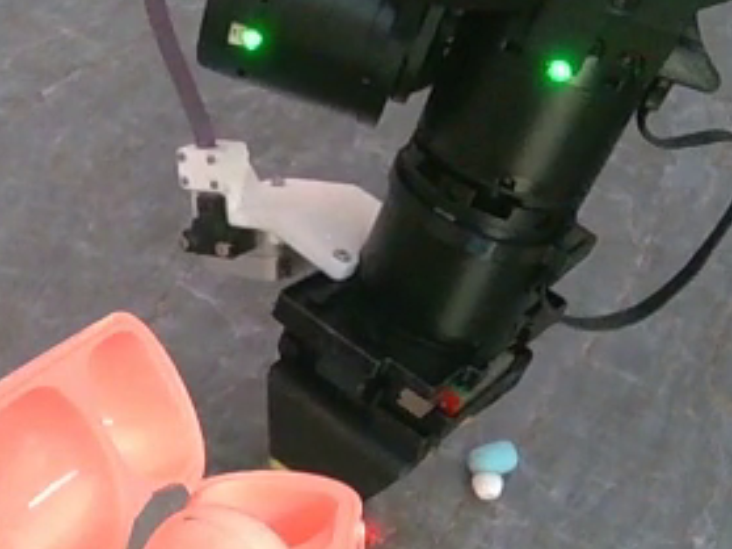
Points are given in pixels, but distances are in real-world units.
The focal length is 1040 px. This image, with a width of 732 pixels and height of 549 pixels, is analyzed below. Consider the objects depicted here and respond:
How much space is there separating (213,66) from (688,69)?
0.131 metres

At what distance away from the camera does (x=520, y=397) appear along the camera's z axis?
48.4 centimetres

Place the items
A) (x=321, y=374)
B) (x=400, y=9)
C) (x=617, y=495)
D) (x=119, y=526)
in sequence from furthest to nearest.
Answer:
(x=617, y=495)
(x=321, y=374)
(x=400, y=9)
(x=119, y=526)

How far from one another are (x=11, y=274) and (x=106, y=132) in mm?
117

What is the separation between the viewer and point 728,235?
0.580m

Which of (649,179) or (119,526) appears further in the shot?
(649,179)

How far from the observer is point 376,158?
58.6 centimetres

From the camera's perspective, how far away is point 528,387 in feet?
1.606

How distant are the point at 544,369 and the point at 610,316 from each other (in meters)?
0.038

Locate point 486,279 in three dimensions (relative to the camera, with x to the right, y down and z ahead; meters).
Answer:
(0.035, 0.002, 0.326)

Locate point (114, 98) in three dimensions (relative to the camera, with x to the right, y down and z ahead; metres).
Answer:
(-0.146, -0.102, 0.594)

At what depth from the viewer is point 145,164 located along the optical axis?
1.829ft

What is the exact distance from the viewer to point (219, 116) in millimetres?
595

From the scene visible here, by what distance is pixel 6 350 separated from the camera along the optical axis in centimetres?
45.7

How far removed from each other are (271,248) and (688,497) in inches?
8.49

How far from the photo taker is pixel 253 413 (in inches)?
17.89

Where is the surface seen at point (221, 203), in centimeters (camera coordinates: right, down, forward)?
(-5.2, -2.5, 37.1)

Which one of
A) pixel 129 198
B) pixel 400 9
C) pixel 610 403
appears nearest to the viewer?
pixel 400 9

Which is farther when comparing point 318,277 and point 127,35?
point 127,35

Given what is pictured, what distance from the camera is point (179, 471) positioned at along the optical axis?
113mm

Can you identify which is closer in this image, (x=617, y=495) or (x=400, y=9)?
(x=400, y=9)

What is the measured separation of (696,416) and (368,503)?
160 mm

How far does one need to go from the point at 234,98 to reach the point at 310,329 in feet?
1.000
